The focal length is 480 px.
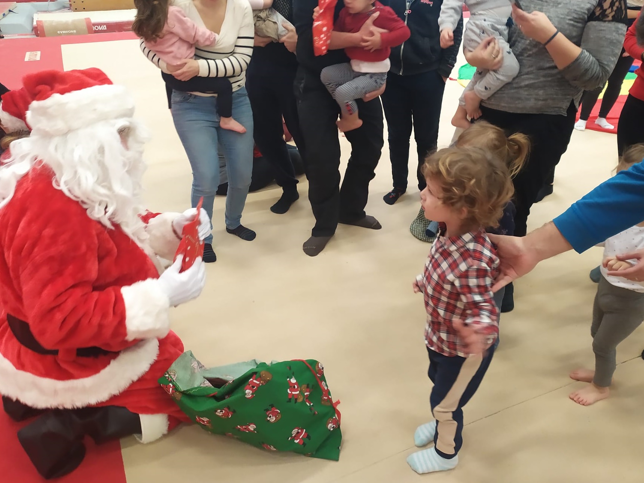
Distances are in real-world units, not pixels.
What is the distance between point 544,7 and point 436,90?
856mm

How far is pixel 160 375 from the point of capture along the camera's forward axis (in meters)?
1.60

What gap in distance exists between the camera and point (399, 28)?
2232 mm

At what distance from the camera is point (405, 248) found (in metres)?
2.64

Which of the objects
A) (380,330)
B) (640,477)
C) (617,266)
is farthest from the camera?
(380,330)

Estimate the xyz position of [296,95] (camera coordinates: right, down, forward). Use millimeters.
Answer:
(-127, -738, 2420)

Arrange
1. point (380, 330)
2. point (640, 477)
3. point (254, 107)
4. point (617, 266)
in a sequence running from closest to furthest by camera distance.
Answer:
point (617, 266) < point (640, 477) < point (380, 330) < point (254, 107)

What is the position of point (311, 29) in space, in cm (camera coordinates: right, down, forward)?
(-5, -96, 217)

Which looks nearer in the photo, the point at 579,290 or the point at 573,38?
the point at 573,38

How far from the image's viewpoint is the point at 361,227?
2.82 meters

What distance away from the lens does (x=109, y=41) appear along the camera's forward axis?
6.07m

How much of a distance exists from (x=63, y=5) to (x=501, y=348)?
8461mm

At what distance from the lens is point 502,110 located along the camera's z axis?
192 centimetres

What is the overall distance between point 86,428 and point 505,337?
1.64m

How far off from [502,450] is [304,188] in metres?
2.08

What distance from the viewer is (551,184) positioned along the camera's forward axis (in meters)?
3.10

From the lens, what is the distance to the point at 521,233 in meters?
2.14

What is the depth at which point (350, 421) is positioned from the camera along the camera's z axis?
5.61 ft

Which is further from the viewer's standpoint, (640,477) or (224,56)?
(224,56)

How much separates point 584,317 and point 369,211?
4.33 feet

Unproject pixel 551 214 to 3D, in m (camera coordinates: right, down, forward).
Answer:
(1.40, -0.17, 2.91)

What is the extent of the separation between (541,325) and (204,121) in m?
1.80

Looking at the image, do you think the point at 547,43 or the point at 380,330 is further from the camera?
the point at 380,330
